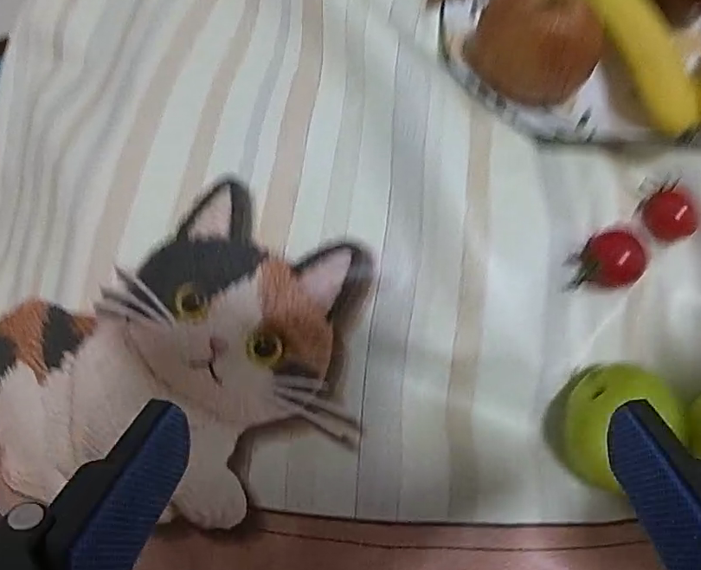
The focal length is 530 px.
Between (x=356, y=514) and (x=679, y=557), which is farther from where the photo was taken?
(x=356, y=514)

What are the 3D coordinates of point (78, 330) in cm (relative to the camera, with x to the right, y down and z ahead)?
(-13.6, 2.4, 24.2)

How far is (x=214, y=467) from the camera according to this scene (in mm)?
216

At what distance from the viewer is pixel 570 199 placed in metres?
0.23

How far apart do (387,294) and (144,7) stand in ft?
0.84

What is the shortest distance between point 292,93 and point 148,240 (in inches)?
4.04

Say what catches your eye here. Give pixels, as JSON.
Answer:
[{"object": "glass tray", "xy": [501, 101]}]

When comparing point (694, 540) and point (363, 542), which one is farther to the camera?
point (363, 542)

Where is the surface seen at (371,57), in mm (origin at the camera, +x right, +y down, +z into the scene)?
(9, -113, 250)

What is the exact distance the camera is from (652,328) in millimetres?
211

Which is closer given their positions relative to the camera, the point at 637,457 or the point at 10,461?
the point at 637,457

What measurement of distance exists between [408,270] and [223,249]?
8.2 centimetres

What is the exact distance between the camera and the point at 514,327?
217 millimetres

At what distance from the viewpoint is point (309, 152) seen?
0.809 ft

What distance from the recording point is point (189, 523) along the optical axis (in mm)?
215

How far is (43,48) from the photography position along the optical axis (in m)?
0.33

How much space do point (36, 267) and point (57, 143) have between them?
0.246 ft

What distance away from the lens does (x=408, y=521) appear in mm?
204
